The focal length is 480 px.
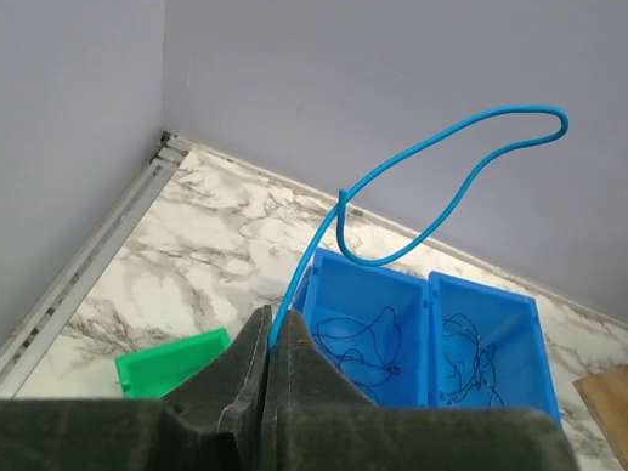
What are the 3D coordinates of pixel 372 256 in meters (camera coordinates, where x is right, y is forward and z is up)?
(0.092, 0.756, -0.034)

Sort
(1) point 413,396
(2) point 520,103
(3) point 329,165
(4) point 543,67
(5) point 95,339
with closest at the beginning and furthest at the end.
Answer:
(1) point 413,396
(5) point 95,339
(4) point 543,67
(2) point 520,103
(3) point 329,165

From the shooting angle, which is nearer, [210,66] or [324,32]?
[324,32]

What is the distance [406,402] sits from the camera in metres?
0.527

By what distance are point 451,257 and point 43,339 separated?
0.616 meters

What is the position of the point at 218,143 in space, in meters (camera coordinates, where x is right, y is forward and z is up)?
(-0.161, 0.803, 0.153)

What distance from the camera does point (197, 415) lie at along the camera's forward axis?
67mm

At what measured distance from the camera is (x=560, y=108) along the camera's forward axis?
24.37 inches

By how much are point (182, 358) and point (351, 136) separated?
40.9 centimetres

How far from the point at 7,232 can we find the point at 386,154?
0.512 m

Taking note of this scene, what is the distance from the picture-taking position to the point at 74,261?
2.073ft

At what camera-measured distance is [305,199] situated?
788 mm

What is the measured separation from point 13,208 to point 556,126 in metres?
0.658

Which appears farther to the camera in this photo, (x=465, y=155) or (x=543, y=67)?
(x=465, y=155)

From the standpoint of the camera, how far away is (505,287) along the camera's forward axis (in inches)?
31.61

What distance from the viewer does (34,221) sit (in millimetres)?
531

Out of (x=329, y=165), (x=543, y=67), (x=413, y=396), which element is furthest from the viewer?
(x=329, y=165)

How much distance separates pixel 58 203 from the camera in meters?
0.568

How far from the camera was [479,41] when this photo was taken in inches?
23.16

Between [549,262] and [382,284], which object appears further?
[549,262]

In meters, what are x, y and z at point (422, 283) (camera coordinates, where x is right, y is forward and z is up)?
(0.135, 0.598, -0.061)

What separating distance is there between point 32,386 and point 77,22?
0.386 metres

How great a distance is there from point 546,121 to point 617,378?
41.2cm
